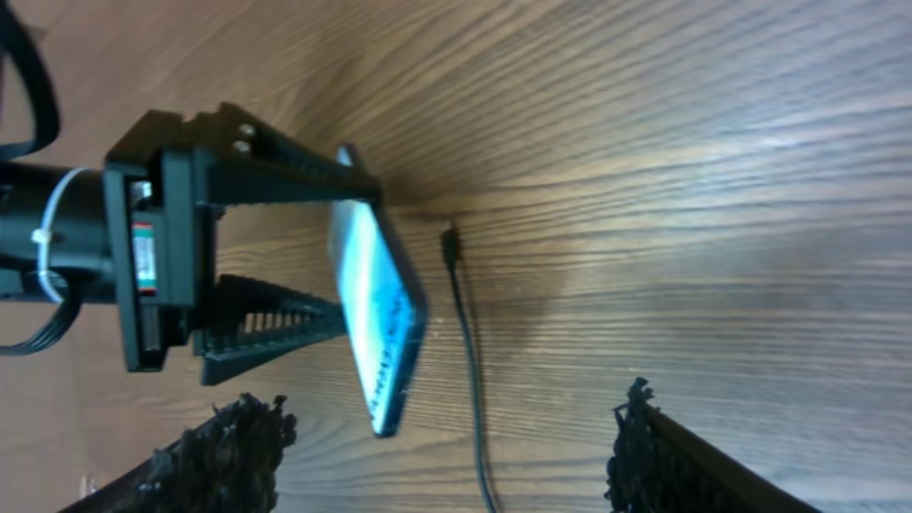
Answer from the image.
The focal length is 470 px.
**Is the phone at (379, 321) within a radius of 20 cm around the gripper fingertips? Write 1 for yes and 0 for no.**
1

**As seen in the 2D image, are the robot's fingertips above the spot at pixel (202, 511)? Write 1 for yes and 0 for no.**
1

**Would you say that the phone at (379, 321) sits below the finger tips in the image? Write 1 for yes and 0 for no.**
0

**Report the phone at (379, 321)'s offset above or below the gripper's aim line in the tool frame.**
3.5 cm down

